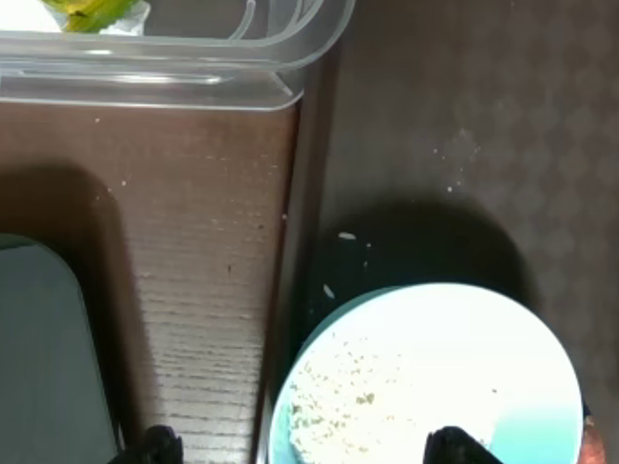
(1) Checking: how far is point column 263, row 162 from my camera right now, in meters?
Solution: 0.239 m
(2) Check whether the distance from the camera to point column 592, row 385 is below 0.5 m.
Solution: yes
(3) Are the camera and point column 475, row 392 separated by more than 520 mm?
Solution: no
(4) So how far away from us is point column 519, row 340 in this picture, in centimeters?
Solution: 22.7 cm
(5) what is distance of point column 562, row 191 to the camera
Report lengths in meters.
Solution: 0.258 m
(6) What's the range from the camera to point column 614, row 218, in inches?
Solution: 10.4 in
